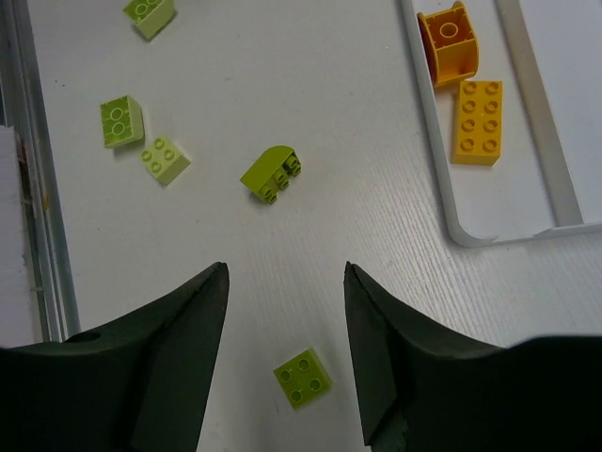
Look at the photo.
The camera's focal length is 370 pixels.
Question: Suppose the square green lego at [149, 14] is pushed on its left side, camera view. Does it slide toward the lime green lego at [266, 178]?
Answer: yes

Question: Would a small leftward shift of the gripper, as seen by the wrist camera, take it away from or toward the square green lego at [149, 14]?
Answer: toward

